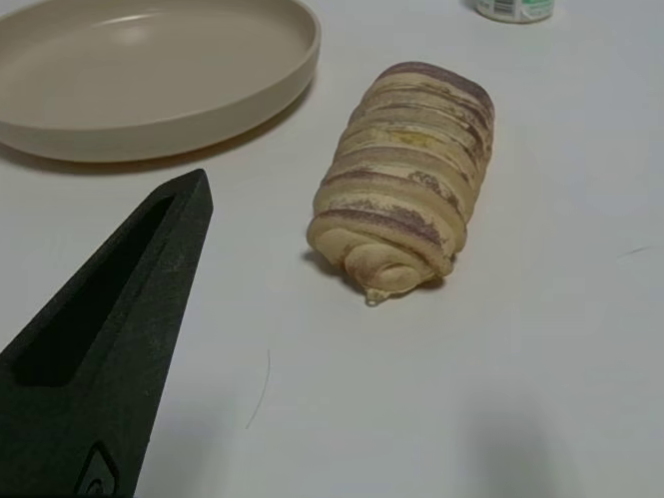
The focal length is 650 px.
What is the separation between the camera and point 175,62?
0.43 meters

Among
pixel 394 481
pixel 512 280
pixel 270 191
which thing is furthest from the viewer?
pixel 270 191

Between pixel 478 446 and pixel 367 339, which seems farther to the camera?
pixel 367 339

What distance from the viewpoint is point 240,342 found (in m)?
0.25

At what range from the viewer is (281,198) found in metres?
0.32

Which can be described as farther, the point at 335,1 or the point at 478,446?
the point at 335,1

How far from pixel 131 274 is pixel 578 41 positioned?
434 millimetres

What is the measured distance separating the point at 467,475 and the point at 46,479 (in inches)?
6.18

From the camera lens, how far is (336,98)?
0.39m

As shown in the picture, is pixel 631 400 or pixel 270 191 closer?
pixel 631 400

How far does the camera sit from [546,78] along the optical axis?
40.5 cm

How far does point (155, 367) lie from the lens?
0.333 ft

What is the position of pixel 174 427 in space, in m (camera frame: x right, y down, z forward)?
(-0.051, 0.059, 0.223)

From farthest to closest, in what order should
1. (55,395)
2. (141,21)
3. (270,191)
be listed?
(141,21)
(270,191)
(55,395)

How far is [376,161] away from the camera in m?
0.26

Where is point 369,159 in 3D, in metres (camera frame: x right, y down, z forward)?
(0.016, -0.037, 0.263)

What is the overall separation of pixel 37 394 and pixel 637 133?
35.0 cm

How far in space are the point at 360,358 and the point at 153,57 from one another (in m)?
0.29

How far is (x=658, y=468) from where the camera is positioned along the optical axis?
20.0cm

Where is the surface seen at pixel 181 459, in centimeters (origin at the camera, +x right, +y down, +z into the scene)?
(-4.7, 6.7, 21.4)

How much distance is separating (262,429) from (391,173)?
0.11 m

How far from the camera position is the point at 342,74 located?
416 millimetres

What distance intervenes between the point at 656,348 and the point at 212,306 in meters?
0.17
